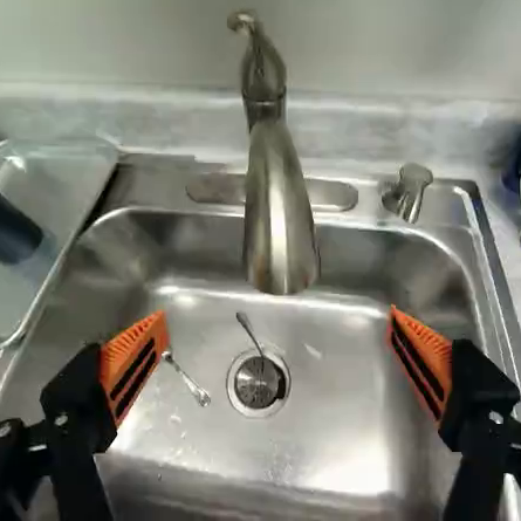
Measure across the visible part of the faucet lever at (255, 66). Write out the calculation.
Actual span: about 4.1 cm
Edge pixels: (240, 70), (282, 61)
Span in the image = sqrt((282 - 240)^2 + (70 - 61)^2) = 43 px
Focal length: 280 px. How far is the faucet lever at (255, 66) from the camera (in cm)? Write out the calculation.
Distance = focal length * actual span / span in the image = 280 * 4.1 / 43 = 26.7 cm
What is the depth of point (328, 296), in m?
0.544
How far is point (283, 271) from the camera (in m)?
0.169
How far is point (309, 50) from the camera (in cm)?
35.2
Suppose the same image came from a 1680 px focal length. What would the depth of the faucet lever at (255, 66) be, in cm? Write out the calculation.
Distance = focal length * actual span / span in the image = 1680 * 4.1 / 43 = 160.2 cm
